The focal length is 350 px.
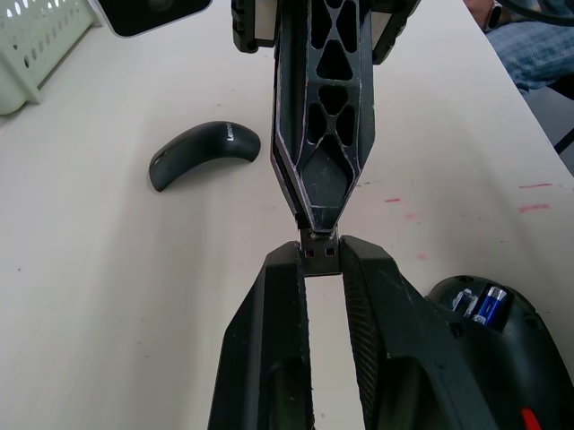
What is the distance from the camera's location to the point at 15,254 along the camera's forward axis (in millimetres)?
330

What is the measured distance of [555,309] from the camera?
8.41 inches

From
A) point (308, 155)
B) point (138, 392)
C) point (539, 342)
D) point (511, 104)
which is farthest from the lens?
point (511, 104)

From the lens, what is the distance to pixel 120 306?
10.77 inches

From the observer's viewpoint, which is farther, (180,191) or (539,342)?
(180,191)

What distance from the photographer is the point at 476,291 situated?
20.9 cm

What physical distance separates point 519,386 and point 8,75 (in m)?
0.613

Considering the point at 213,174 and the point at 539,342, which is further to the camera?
the point at 213,174

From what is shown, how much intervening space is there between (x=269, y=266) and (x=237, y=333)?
1.7cm

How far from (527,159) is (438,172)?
0.070 meters

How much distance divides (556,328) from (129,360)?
277mm

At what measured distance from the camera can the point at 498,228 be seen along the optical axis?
0.250 m

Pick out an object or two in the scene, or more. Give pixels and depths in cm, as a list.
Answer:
- receiver [319,249]: 10.0 cm
- battery [490,302]: 20.1 cm

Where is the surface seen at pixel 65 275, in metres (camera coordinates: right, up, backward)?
(-0.195, -0.054, -0.303)

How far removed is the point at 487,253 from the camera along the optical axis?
241 millimetres

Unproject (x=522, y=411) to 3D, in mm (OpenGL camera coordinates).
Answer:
(111, -95, -166)

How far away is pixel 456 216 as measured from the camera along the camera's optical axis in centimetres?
26.2

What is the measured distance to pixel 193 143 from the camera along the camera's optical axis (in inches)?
12.98
